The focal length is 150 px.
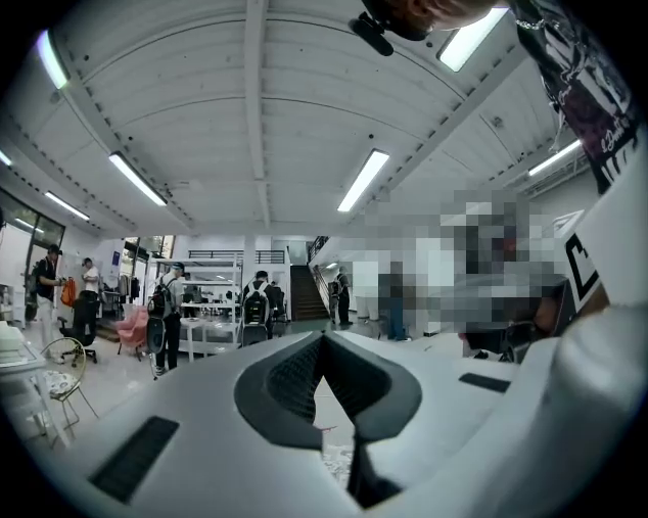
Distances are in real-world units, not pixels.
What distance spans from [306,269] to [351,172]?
150.07 inches

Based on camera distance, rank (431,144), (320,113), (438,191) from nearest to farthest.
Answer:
(320,113), (431,144), (438,191)

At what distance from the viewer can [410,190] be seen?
2540mm

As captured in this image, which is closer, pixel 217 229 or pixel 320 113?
pixel 320 113

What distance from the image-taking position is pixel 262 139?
1.449 metres

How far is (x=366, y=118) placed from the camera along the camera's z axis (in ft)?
4.194

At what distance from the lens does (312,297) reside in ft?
16.513

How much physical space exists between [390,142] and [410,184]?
105.3cm

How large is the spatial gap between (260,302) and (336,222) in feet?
9.021

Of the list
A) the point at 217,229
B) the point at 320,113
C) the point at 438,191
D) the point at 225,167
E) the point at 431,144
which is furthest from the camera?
the point at 217,229

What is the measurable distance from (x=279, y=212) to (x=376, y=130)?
2373 mm

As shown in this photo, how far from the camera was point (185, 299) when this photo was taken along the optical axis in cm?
224.8

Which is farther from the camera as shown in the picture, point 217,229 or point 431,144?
point 217,229

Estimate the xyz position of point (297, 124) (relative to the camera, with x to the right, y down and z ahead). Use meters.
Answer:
(-0.274, -1.462, 1.328)

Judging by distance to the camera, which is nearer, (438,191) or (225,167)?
(225,167)

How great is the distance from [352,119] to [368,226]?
2.733 meters

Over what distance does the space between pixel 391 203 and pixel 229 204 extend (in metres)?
3.317

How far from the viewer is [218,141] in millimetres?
1335

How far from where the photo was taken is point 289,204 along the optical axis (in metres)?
2.918

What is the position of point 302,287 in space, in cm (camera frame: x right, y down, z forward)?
(-73.8, 96.6, 508.2)

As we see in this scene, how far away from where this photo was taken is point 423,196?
8.963ft

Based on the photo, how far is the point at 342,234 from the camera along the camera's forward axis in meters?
3.918

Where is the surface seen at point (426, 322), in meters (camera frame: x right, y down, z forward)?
(2.289, 1.415, 2.937)
